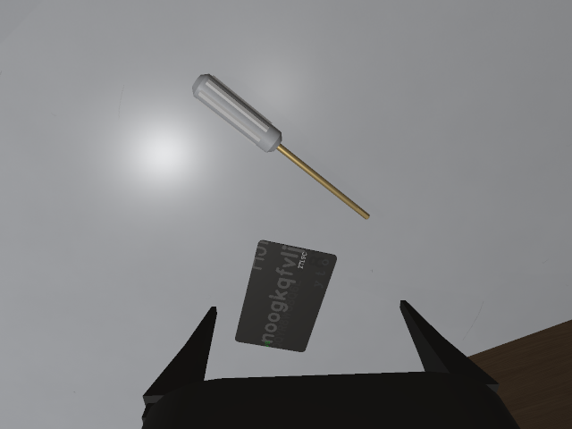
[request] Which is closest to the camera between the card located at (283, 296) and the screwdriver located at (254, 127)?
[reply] The screwdriver.
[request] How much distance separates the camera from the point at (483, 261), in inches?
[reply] 9.1in.
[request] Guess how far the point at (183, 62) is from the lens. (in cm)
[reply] 17.7cm.
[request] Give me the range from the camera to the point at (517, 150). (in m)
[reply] 0.202m.
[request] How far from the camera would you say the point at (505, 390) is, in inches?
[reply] 47.5in.
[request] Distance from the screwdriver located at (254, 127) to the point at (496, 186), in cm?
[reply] 15.5cm.
